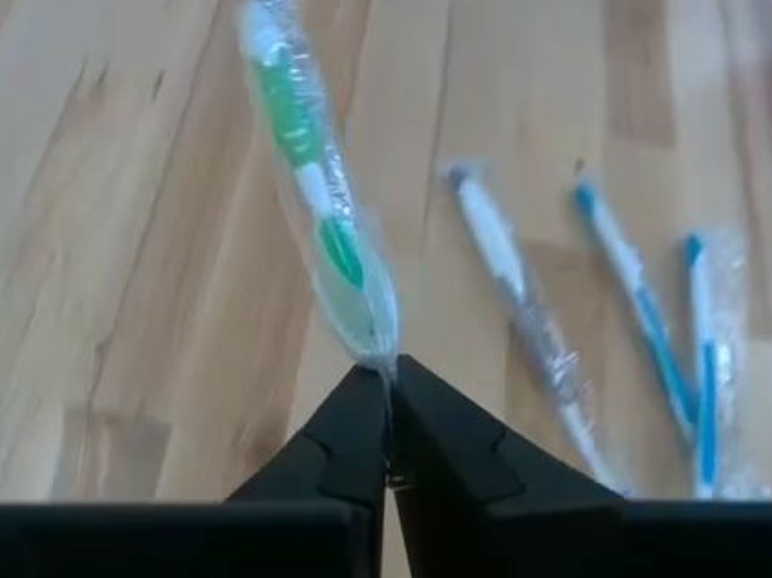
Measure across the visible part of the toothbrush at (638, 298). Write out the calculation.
Actual span ≈ 12.6 cm
Edges: (582, 175), (694, 420)
Apparent span = √((694 − 582)² + (420 − 175)²) = 269 px
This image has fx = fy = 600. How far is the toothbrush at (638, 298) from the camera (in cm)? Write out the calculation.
Depth = focal length × actual span / apparent span = 600 × 12.6 / 269 = 28.1 cm
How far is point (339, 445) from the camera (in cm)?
7.1
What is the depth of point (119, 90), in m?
0.282
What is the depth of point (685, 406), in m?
0.253
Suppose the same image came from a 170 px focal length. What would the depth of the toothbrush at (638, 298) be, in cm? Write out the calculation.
Depth = focal length × actual span / apparent span = 170 × 12.6 / 269 = 8.0 cm
